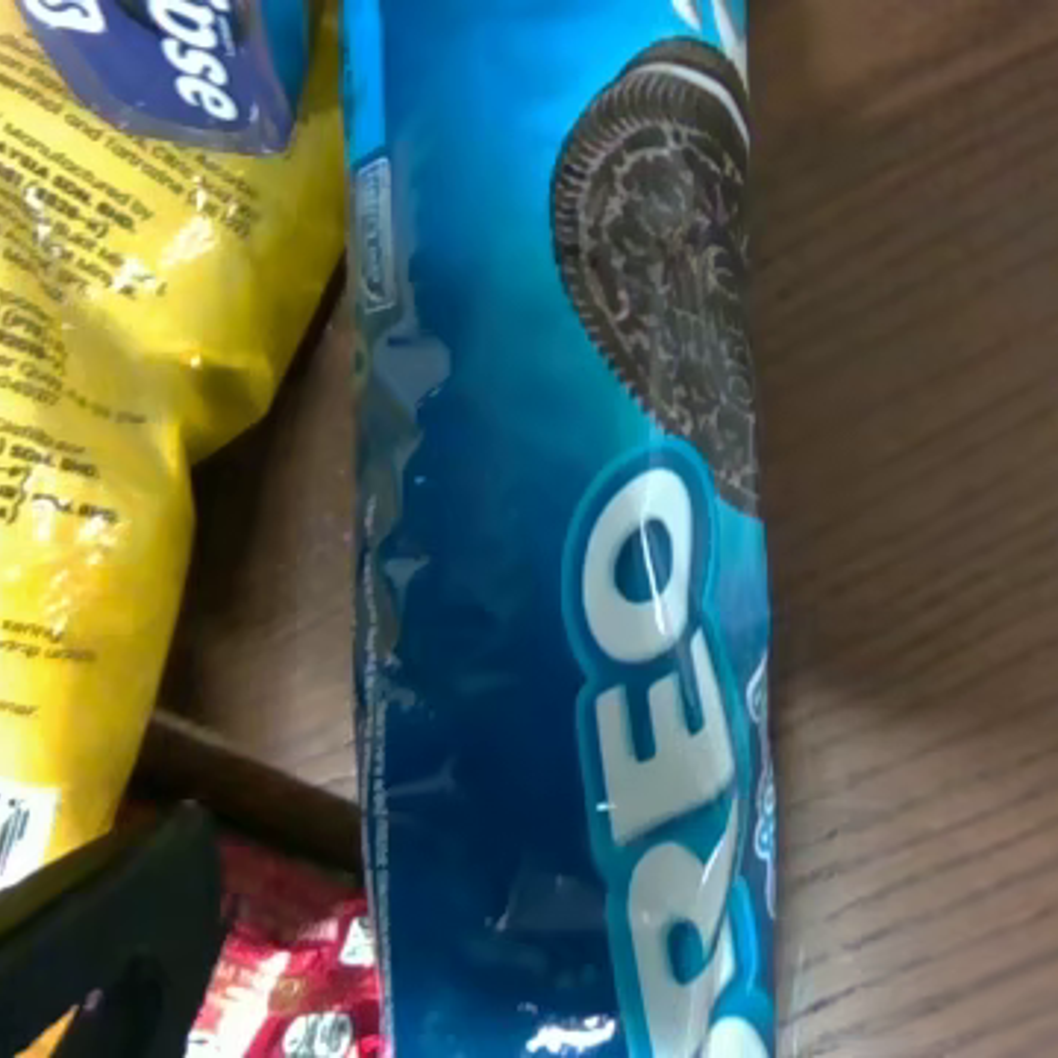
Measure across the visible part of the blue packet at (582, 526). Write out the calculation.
Physical size ≈ 3.8 cm
Opposite edges: (364, 533), (758, 521)
Size in the image = √((758 - 364)² + (533 - 521)²) = 394 px
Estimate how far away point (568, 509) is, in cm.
8.4
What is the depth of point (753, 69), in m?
0.12
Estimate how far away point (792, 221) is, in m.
0.12
